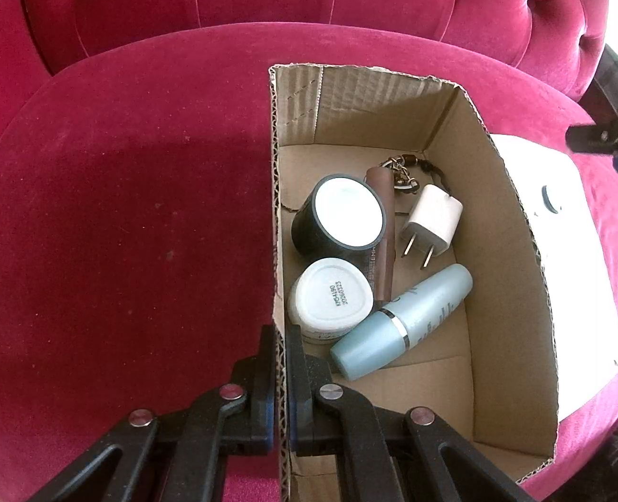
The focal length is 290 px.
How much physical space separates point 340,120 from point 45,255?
0.718ft

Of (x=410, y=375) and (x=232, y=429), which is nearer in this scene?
(x=232, y=429)

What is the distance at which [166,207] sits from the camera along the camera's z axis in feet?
0.542

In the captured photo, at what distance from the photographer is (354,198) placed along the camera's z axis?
5.16 inches

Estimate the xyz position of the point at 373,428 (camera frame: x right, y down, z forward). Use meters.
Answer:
(0.017, 0.043, 0.061)

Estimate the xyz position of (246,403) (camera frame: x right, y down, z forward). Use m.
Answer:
(-0.016, 0.042, 0.072)

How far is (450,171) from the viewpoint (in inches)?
6.68

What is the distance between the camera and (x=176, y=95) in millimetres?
210

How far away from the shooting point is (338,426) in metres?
0.066

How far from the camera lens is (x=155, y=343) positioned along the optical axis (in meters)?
0.133

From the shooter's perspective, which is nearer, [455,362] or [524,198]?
[455,362]

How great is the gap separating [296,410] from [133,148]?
0.208 m

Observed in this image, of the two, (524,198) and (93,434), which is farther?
(524,198)

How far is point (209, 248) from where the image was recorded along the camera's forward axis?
0.516 feet

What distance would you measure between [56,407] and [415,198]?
26.0 cm

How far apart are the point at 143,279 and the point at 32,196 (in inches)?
5.85

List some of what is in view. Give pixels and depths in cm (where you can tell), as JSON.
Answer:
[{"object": "paper", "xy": [567, 263]}, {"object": "light blue bottle", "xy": [406, 325], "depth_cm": 12.9}, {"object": "white jar", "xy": [330, 298], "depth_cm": 12.0}, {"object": "white charger plug", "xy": [432, 220], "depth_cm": 14.7}, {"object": "cardboard box", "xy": [515, 234], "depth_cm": 11.6}, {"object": "red velvet sofa seat", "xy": [103, 239], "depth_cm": 15.2}]

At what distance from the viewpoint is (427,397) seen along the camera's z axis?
0.137 meters
